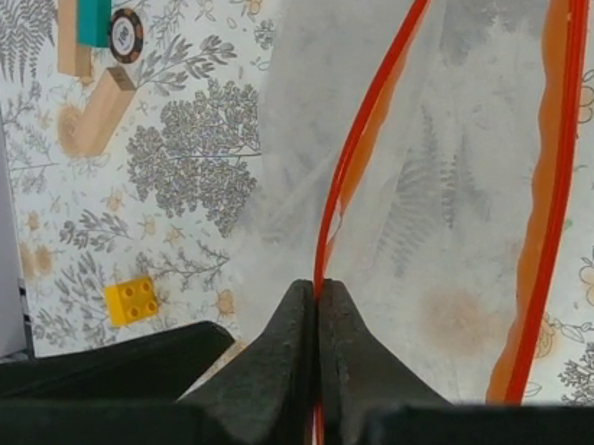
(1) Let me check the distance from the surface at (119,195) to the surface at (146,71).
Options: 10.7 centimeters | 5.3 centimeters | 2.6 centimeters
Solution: 10.7 centimeters
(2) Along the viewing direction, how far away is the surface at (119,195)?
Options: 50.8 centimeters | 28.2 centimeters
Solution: 50.8 centimeters
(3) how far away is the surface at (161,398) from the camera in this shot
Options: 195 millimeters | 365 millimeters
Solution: 195 millimeters
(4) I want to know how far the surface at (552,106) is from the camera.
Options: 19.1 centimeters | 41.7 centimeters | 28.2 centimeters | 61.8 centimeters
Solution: 28.2 centimeters
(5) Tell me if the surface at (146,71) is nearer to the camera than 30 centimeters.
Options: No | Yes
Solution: No
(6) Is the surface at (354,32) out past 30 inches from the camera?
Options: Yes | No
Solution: No
